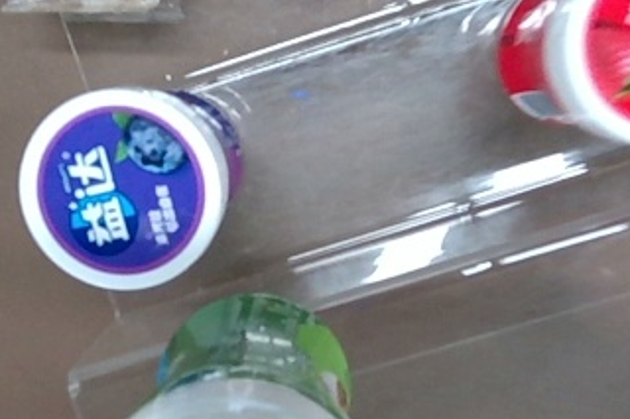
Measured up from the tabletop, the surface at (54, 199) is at 172 millimetres.
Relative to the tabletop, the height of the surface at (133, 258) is 171 millimetres.
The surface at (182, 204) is 171 millimetres above the tabletop.
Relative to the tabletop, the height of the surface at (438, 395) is 126 millimetres.
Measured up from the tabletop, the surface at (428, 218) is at 0 millimetres.
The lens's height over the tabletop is 369 millimetres.
